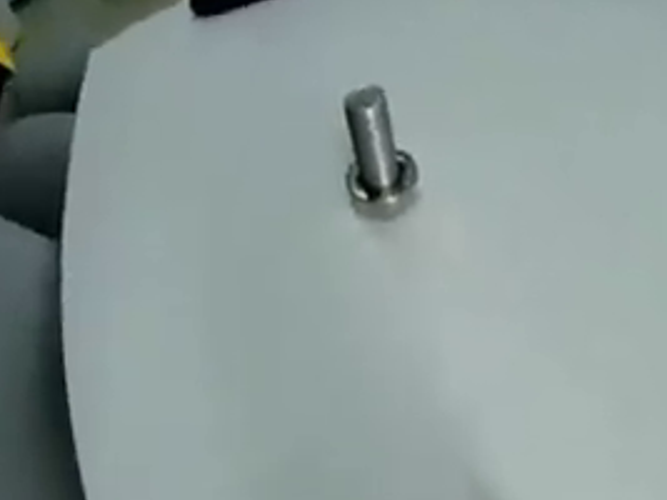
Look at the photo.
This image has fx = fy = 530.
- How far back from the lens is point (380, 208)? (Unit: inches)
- 10.3 in
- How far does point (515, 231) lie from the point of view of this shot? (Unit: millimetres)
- 244 mm
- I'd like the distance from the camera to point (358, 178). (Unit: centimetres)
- 26.4 cm
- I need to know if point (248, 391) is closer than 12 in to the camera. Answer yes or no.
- Yes
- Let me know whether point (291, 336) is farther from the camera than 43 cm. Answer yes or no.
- No
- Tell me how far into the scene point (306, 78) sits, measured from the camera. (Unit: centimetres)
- 35.6 cm
